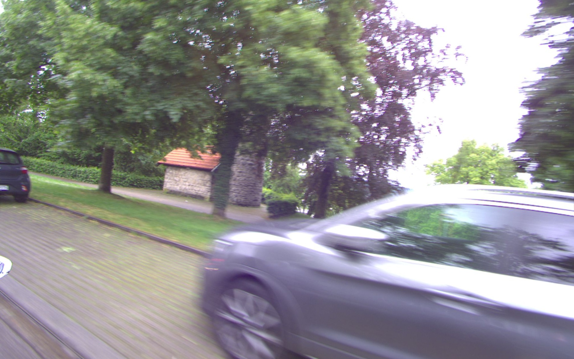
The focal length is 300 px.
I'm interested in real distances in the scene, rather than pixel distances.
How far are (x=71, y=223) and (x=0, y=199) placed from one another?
416cm

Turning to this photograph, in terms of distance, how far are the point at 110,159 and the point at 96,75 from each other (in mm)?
8289

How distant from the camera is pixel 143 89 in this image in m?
7.59

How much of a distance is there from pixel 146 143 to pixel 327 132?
12136 mm

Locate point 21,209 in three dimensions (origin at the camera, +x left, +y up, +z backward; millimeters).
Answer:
(6899, -557, -7644)

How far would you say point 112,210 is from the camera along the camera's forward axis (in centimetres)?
847

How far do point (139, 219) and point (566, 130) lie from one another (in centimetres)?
925

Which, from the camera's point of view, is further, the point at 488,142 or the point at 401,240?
the point at 488,142

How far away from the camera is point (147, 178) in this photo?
27981mm

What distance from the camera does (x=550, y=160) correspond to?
19.8 feet

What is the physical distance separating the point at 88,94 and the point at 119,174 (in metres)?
22.2

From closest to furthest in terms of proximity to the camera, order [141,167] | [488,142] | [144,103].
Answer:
[144,103], [141,167], [488,142]

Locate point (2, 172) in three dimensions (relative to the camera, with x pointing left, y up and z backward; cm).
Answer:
(751, 39, -775)

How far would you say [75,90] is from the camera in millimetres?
6455

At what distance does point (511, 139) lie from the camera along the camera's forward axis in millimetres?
7316

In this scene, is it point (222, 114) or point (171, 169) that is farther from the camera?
point (171, 169)

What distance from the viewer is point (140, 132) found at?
676 inches

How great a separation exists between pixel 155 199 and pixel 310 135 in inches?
572

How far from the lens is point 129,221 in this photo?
7.18m

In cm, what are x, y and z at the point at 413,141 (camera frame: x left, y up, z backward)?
(-704, 250, -1659)

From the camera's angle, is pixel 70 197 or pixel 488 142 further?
pixel 488 142

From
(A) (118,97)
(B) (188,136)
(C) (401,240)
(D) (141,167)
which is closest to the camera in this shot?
(C) (401,240)

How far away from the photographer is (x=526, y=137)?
7093 millimetres
